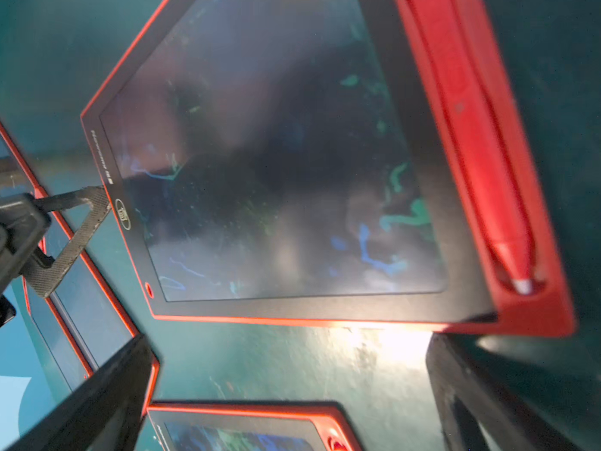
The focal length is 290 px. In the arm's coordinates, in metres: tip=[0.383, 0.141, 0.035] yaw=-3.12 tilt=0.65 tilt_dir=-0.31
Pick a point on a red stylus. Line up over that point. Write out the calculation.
Red stylus: pixel (470, 117)
Spot straight below the gripper: (332, 315)
Gap right in the image ≈ 0.036 m
Gap up in the image ≈ 0.072 m
Image right, in the arm's axes = (cos(yaw), sin(yaw)) = (cos(-3.12), sin(-3.12)) = (-1.000, -0.022)
Image up, in the arm's axes = (-sin(yaw), cos(yaw)) = (0.022, -1.000)
Move = gap right × image right + gap up × image up = 0.036 × (-1.000, -0.022) + 0.072 × (0.022, -1.000) = (-0.034, -0.073) m
Target = tip + move = (0.383, 0.141) + (-0.034, -0.073) = (0.349, 0.068) m
Distance to move = √((-0.034)² + (-0.073)²) = 0.081 m
Lined up before the move (within 0.02 m)? 0.081 ≥ 0.02, so no
